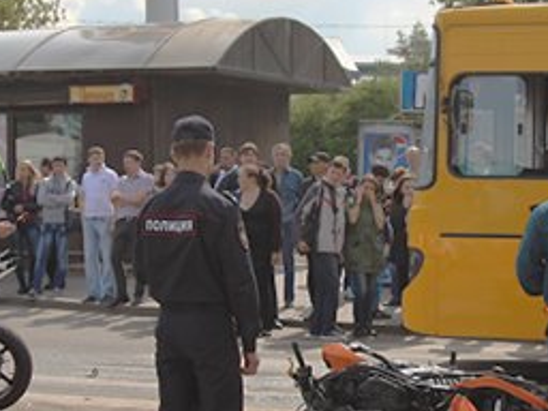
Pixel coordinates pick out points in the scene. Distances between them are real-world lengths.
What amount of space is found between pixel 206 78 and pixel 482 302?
525 inches

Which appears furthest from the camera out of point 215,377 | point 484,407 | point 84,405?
point 84,405

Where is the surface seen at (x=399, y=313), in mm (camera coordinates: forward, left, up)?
(16007, -1397, -1206)

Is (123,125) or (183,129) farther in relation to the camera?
(123,125)

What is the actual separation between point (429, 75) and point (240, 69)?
11646 mm

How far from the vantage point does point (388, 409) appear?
848 cm

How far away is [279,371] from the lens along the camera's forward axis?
1211 centimetres

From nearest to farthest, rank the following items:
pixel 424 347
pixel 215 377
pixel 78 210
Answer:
pixel 215 377 → pixel 424 347 → pixel 78 210

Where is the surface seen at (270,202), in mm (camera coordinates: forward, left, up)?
(14582, 32, 32)

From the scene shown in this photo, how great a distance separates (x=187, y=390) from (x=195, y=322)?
321mm

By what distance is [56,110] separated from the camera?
23060mm

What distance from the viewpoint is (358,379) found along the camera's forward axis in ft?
27.7

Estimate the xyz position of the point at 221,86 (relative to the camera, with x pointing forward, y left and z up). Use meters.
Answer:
(24.24, 0.88, 2.00)

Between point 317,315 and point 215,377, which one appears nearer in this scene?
point 215,377

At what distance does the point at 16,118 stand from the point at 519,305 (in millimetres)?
14032

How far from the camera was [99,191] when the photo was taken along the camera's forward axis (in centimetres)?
1769

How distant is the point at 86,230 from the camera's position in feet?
59.0

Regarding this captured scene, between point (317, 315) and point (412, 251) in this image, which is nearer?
point (412, 251)

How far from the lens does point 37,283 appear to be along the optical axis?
61.4 feet

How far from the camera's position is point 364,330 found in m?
14.8

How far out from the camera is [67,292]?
19.2 metres

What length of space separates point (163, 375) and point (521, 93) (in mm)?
5418

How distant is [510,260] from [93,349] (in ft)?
15.6
